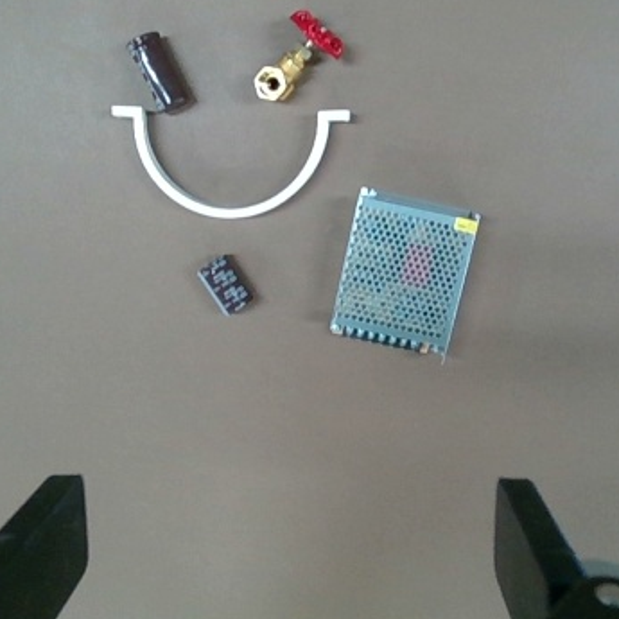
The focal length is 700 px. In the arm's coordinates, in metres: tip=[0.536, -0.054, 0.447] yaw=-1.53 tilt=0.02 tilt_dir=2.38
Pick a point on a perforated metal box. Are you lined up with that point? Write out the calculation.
Perforated metal box: pixel (409, 246)
Spot straight below the gripper: (331, 270)
Gap right in the image: about 0.066 m
Gap up in the image: about 0.023 m
Image right, in the arm's axes = (cos(yaw), sin(yaw)) = (cos(-1.53), sin(-1.53)) = (0.041, -0.999)
Image up, in the arm's axes = (-sin(yaw), cos(yaw)) = (0.999, 0.041)
Move = gap right * image right + gap up * image up = 0.066 * (0.041, -0.999) + 0.023 * (0.999, 0.041) = (0.026, -0.065) m
Target = tip + move = (0.536, -0.054) + (0.026, -0.065) = (0.562, -0.119) m
Length of the move = sqrt(0.026^2 + (-0.065)^2) = 0.070 m
Lined up (within 0.02 m)? 0.070 >= 0.02, so no
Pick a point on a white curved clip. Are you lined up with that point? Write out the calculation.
White curved clip: pixel (334, 115)
Spot straight below the gripper: (331, 270)
Gap right in the image: about 0.005 m
Gap up in the image: about 0.133 m
Image right, in the arm's axes = (cos(yaw), sin(yaw)) = (cos(-1.53), sin(-1.53)) = (0.041, -0.999)
Image up, in the arm's axes = (-sin(yaw), cos(yaw)) = (0.999, 0.041)
Move = gap right * image right + gap up * image up = 0.005 * (0.041, -0.999) + 0.133 * (0.999, 0.041) = (0.133, 0.000) m
Target = tip + move = (0.536, -0.054) + (0.133, 0.000) = (0.669, -0.054) m
Length of the move = sqrt(0.133^2 + 0.000^2) = 0.133 m
Lined up (within 0.02 m)? 0.133 >= 0.02, so no
